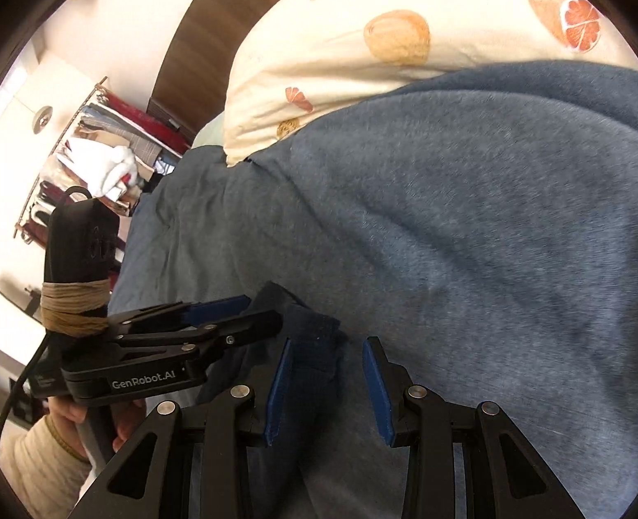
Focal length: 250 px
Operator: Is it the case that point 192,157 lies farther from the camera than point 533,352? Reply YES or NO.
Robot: YES.
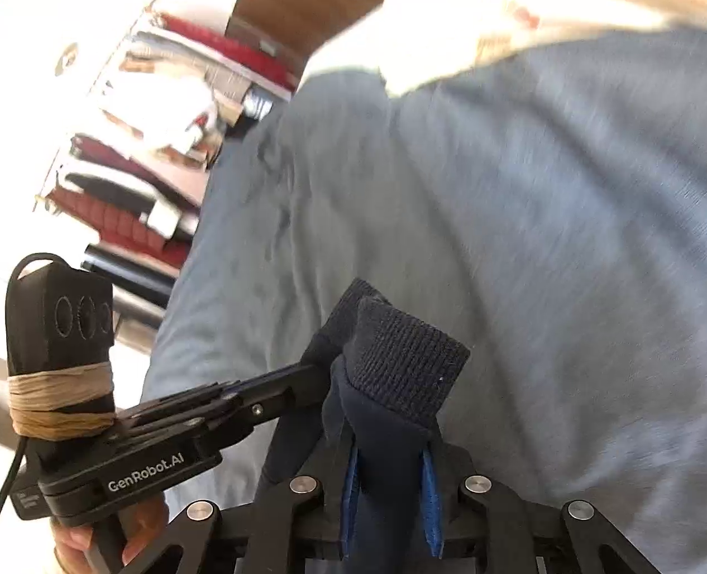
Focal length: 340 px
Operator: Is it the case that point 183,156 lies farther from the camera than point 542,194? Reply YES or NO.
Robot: YES.
